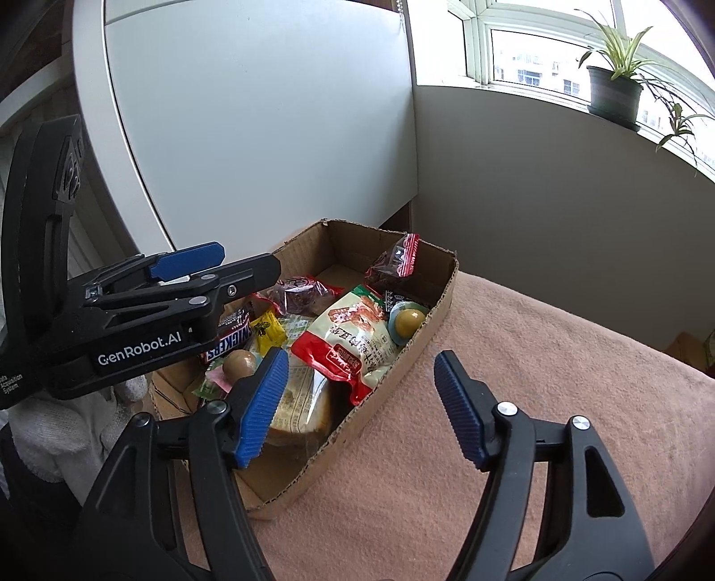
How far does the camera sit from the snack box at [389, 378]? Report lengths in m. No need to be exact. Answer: about 0.16 m
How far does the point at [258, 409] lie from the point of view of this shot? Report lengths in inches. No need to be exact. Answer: about 3 in
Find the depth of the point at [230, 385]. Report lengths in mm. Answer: about 178 mm
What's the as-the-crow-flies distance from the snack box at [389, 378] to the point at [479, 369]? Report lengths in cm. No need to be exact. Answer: about 10 cm
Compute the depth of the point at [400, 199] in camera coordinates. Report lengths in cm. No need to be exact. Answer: about 67 cm
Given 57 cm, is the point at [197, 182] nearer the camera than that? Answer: yep
